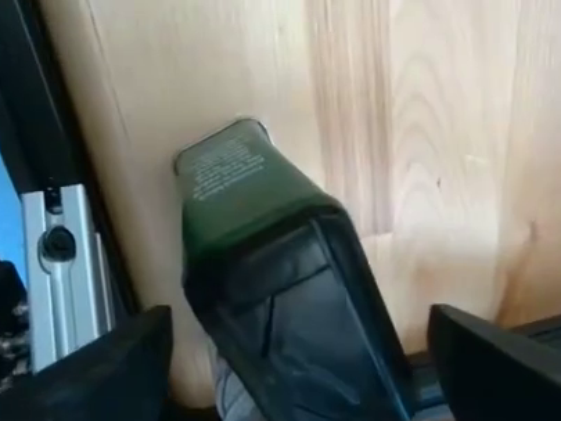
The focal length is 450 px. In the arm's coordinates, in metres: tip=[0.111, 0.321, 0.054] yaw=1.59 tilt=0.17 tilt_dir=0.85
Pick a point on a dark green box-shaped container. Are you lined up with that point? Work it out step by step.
Dark green box-shaped container: pixel (281, 305)
Where the gripper would land: (309, 327)
Offset right in the image: about -0.011 m
Offset up in the image: about 0.023 m
Image right, in the arm's axes = (cos(yaw), sin(yaw)) = (cos(1.59), sin(1.59)) = (-0.019, 1.000)
Image up, in the arm's axes = (-sin(yaw), cos(yaw)) = (-1.000, -0.019)
Move = offset right * image right + offset up * image up = -0.011 * (-0.019, 1.000) + 0.023 * (-1.000, -0.019) = (-0.023, -0.011) m
Goal = tip + move = (0.111, 0.321) + (-0.023, -0.011) = (0.088, 0.310) m
Distance to move = sqrt((-0.023)^2 + (-0.011)^2) = 0.025 m
Lined up (within 0.02 m)? 0.025 >= 0.02, so no
